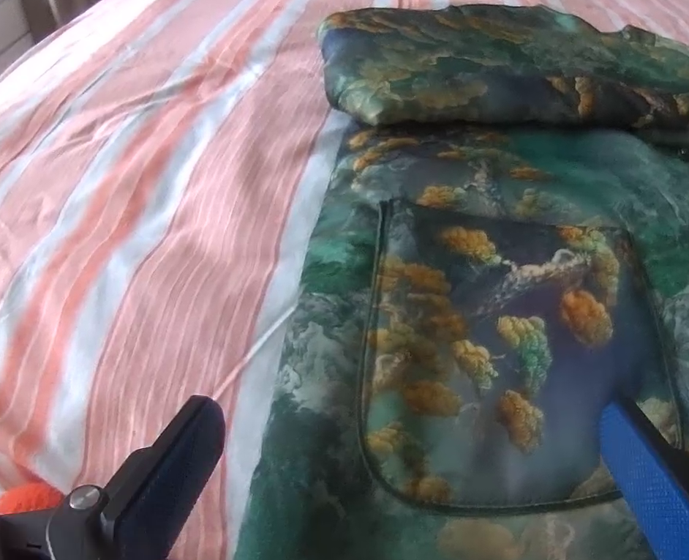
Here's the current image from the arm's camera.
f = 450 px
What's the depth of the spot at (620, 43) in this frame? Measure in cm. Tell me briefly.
The z-distance from the camera to the spot at (620, 43) is 29 cm.
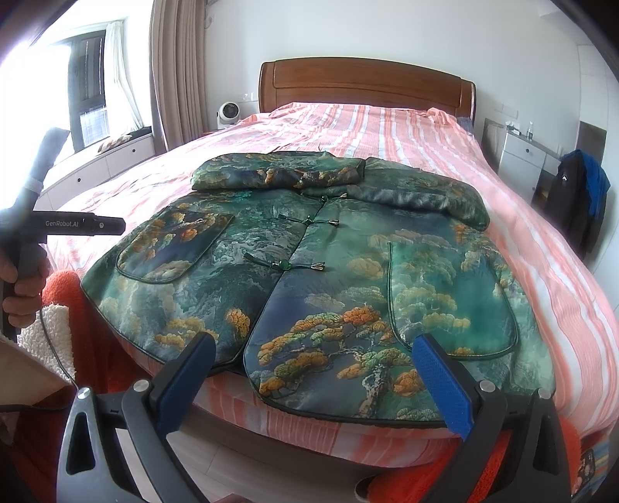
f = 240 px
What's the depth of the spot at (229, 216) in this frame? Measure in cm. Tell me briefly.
The z-distance from the camera to the spot at (229, 216) is 30 cm.
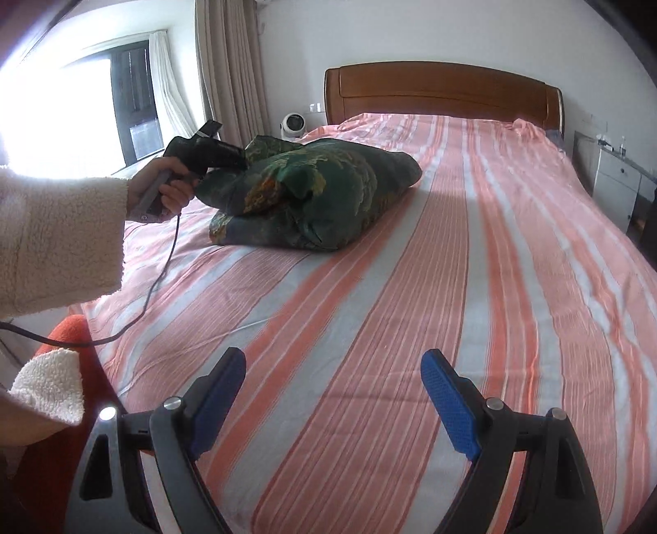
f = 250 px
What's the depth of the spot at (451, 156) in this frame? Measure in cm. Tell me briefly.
The z-distance from the camera to the spot at (451, 156) is 77 cm.
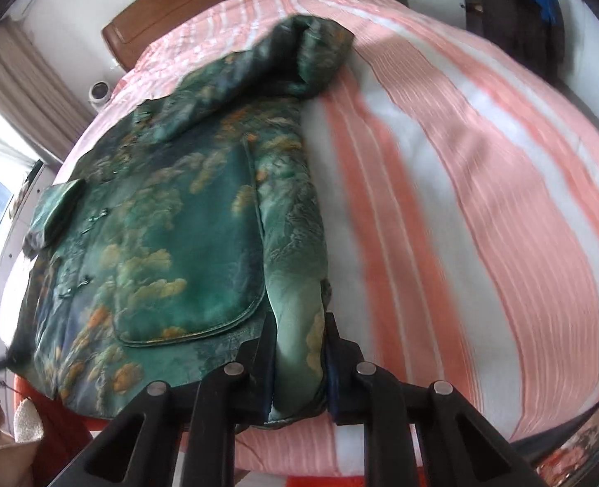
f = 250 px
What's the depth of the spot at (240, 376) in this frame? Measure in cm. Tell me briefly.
The z-distance from the camera to the spot at (240, 376) is 7 cm.
